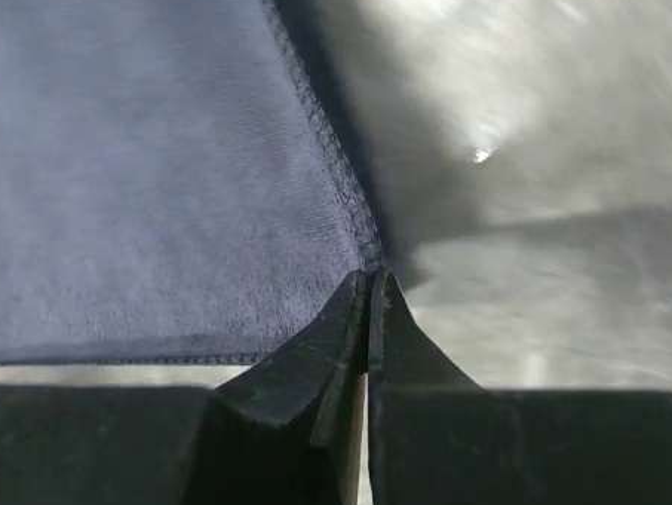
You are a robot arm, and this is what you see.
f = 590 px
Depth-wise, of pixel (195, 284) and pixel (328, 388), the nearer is pixel (328, 388).
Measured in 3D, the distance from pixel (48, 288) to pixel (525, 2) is 24.9 cm.
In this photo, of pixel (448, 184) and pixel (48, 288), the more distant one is pixel (48, 288).
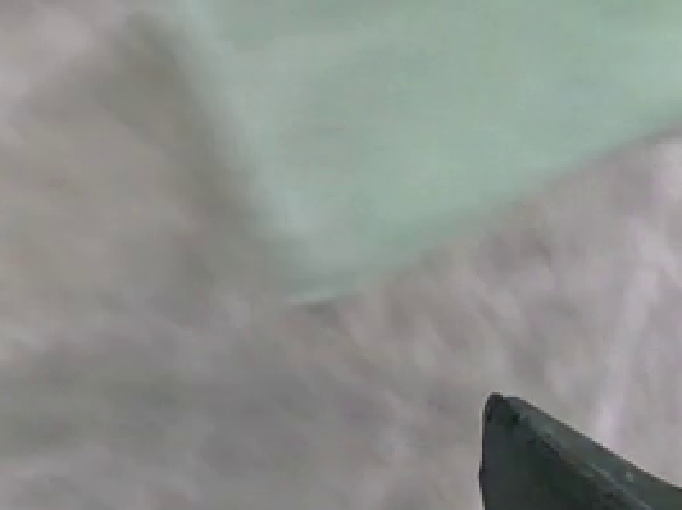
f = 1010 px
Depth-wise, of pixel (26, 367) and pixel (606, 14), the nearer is pixel (26, 367).
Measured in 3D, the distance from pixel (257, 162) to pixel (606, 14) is 14.0 cm.
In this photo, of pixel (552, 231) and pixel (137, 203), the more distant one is pixel (552, 231).
